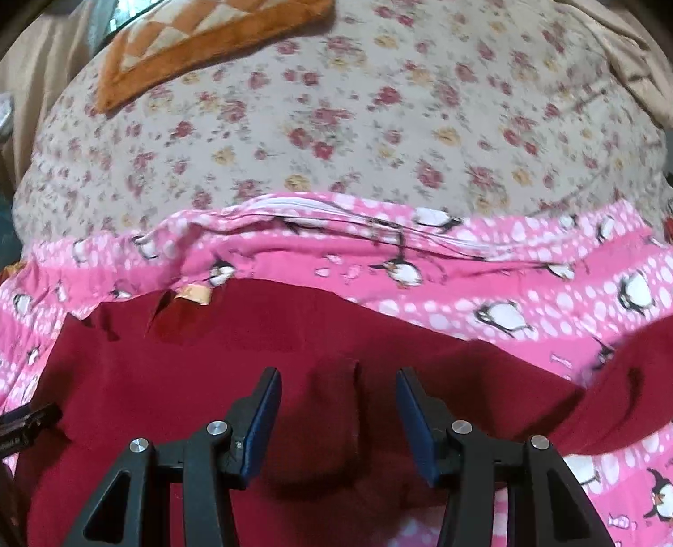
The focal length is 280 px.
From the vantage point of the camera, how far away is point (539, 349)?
17.3 centimetres

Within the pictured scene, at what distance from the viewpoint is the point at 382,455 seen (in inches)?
4.54

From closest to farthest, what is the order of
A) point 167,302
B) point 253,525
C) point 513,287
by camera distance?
point 253,525
point 513,287
point 167,302

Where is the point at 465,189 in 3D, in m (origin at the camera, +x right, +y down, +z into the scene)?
(0.138, -0.094, 0.267)

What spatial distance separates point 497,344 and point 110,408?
32.7 centimetres

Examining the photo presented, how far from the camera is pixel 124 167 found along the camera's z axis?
0.990ft

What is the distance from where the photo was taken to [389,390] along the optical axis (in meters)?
0.150

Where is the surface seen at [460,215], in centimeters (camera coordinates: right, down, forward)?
(13.0, -6.3, 26.7)

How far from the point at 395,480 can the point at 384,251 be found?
0.653 ft

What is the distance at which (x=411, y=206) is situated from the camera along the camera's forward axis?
0.272 metres

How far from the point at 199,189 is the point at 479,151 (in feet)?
1.079

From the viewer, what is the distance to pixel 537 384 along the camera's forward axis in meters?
0.122

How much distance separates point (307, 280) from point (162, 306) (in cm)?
17.6

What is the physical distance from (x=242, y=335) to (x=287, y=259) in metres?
0.091

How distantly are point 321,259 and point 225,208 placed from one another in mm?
119

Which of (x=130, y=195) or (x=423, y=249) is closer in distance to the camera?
(x=423, y=249)

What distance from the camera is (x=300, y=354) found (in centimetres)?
18.5

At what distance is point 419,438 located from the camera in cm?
7.8

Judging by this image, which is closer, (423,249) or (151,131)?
(423,249)

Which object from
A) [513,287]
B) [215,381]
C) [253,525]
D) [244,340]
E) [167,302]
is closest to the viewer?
[253,525]

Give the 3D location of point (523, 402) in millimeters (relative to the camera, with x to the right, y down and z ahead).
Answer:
(107, 69, 117)

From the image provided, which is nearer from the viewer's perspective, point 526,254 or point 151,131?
point 526,254

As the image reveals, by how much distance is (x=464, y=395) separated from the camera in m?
0.131
